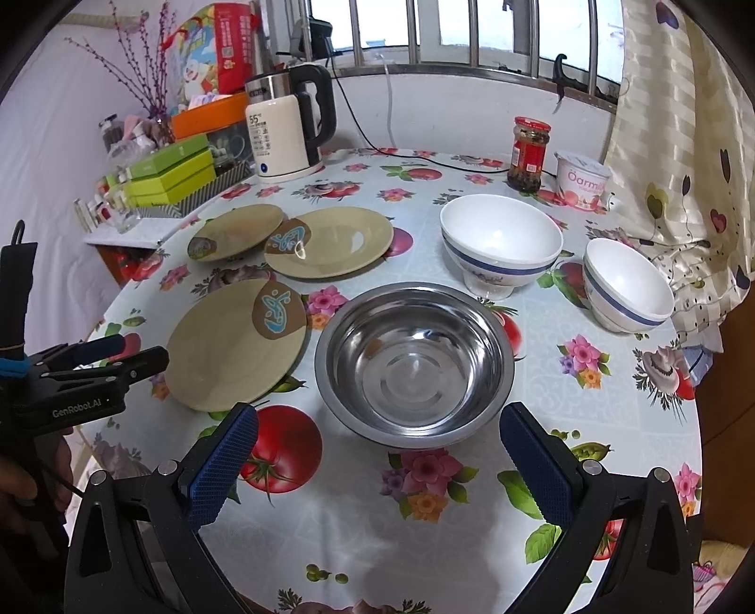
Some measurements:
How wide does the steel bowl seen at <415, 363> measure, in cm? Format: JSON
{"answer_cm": 12.8}

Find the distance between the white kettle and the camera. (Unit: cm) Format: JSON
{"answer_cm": 45.3}

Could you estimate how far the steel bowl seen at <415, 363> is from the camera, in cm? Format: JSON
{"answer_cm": 22.0}

